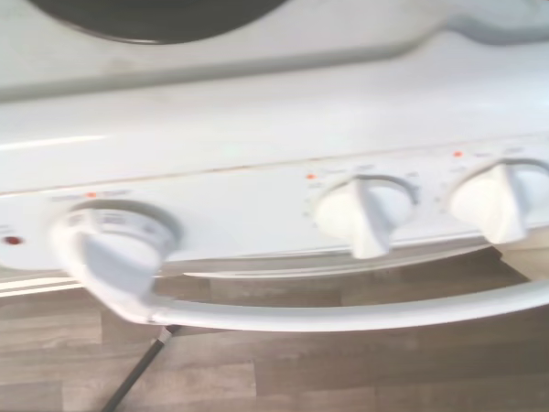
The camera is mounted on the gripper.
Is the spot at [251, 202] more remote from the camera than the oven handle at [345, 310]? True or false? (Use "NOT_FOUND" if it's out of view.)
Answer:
false
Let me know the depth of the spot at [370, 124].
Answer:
0.237 metres
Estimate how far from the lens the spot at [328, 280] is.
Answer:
1.164 metres
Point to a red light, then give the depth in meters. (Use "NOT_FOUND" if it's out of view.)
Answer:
[12, 241], 0.299 metres
